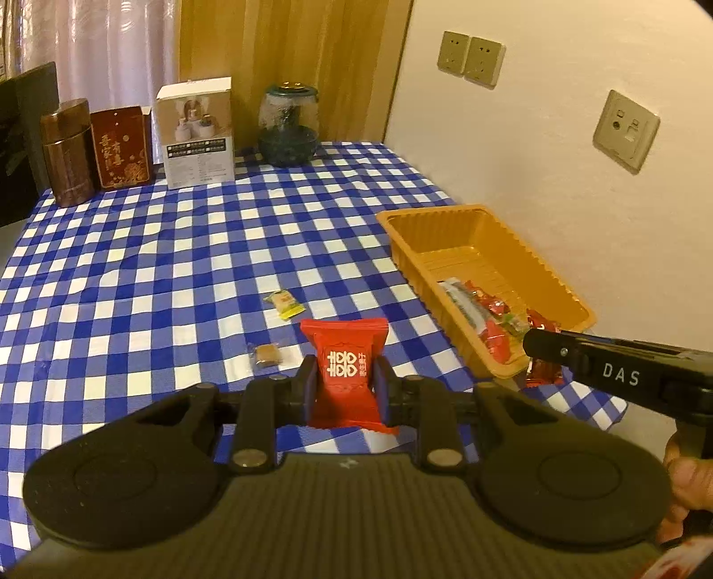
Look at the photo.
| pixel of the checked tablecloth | (178, 267) |
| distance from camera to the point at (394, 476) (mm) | 56 |
